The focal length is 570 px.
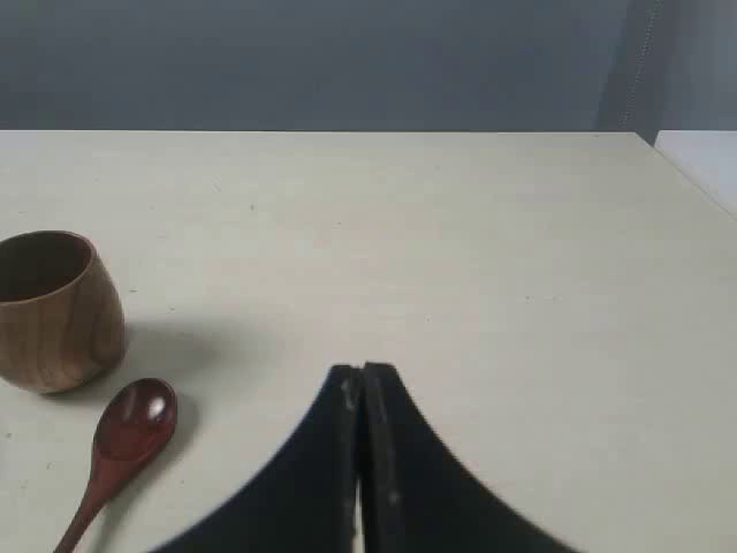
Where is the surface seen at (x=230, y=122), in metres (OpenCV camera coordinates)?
(-0.218, -0.207, 0.911)

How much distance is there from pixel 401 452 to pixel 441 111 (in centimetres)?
90.1

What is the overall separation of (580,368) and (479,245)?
0.145 metres

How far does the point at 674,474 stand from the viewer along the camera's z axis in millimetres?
304

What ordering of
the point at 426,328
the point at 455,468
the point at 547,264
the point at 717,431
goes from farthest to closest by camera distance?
the point at 547,264, the point at 426,328, the point at 717,431, the point at 455,468

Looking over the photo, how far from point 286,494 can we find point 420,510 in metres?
0.017

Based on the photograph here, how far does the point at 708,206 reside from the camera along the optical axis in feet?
1.791

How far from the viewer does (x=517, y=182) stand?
0.579 m

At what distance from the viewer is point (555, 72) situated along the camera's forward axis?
0.921 meters

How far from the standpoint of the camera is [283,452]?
8.2cm

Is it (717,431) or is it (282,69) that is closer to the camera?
(717,431)

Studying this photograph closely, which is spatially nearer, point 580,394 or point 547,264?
point 580,394

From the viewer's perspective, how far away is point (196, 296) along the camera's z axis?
41.5 cm

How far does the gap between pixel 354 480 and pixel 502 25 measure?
35.54 inches

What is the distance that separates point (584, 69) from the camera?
0.924m

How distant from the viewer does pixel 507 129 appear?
3.171 feet

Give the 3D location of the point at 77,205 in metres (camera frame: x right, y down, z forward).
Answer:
(-0.262, -0.042, 0.519)

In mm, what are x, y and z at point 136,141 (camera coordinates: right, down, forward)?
(-257, -124, 637)

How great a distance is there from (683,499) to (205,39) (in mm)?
803

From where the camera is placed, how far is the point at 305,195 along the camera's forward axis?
1.789ft

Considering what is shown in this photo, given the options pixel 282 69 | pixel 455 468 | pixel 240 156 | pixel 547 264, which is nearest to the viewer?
pixel 455 468

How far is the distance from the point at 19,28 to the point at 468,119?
68.1 centimetres

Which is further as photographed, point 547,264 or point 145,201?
point 145,201
